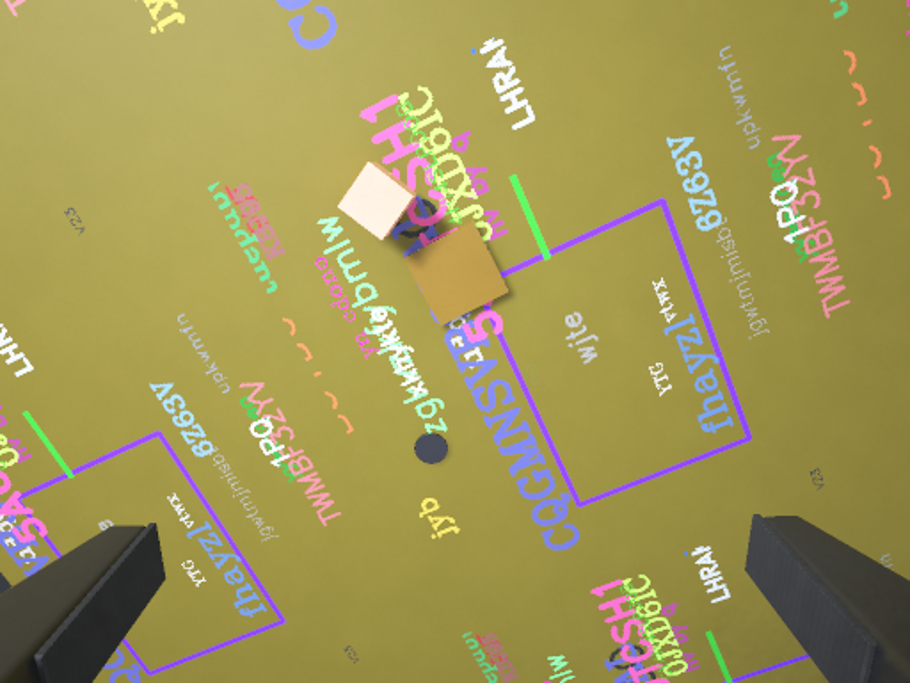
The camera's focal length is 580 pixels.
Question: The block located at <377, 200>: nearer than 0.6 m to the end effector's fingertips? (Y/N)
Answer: Y

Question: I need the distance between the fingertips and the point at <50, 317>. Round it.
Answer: Approximately 0.38 m.

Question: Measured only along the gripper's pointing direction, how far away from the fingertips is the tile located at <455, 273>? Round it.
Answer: I'd say 0.26 m.

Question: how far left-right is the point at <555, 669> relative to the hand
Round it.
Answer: Just about 0.08 m to the right.

